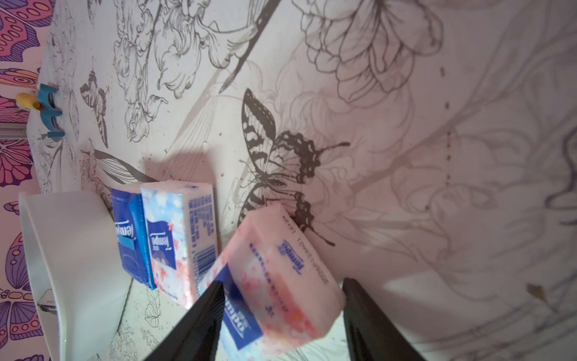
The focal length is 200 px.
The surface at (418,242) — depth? 8 cm
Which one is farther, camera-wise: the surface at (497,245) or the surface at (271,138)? the surface at (271,138)
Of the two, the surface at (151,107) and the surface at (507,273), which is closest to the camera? the surface at (507,273)
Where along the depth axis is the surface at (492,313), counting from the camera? 7 cm
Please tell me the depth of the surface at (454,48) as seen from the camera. 7 cm
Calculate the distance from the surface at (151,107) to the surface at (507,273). 23 cm
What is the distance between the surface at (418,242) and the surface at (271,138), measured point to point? 8 cm
